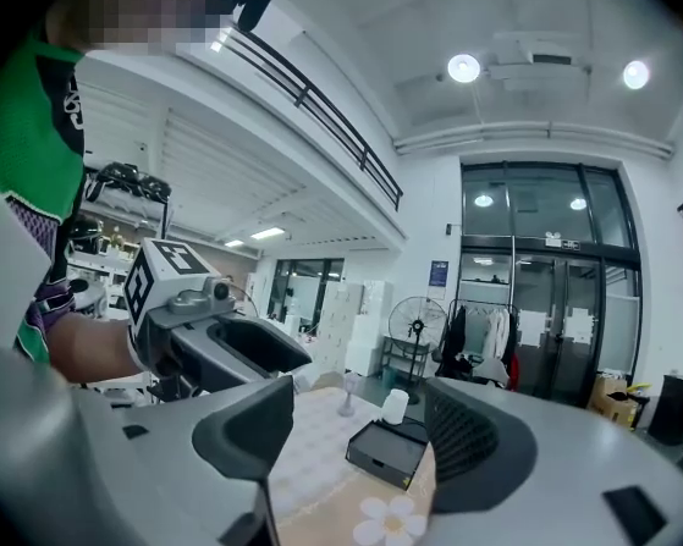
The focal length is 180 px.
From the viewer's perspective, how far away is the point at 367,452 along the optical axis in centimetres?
38.0

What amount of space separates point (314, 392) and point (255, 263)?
711.5 centimetres

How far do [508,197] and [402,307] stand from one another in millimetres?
3049

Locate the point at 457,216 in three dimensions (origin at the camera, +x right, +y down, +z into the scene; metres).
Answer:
(2.121, -1.082, 3.017)

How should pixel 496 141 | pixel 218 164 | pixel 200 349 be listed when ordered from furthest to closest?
pixel 496 141 > pixel 218 164 > pixel 200 349

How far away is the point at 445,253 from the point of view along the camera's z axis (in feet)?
9.857

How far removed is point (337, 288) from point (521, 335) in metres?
3.466

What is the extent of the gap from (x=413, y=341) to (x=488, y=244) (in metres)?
2.192

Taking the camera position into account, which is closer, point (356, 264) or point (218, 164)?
point (218, 164)

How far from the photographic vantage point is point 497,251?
2665mm

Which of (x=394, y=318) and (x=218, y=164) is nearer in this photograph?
(x=218, y=164)

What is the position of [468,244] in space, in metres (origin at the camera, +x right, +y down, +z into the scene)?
(2.325, -0.561, 2.977)

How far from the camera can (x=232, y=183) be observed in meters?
2.645

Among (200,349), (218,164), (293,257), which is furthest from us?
(293,257)

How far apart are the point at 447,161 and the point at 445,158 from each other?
0.415 ft

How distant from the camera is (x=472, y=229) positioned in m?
3.047

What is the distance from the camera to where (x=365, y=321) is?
10.319 feet

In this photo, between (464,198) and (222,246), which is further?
(222,246)

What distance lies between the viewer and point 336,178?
2.081m

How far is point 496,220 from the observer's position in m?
2.786

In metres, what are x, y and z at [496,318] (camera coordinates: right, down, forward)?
(2.189, 0.602, 2.067)

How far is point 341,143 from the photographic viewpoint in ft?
8.000

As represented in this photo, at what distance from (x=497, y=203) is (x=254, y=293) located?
24.450 feet
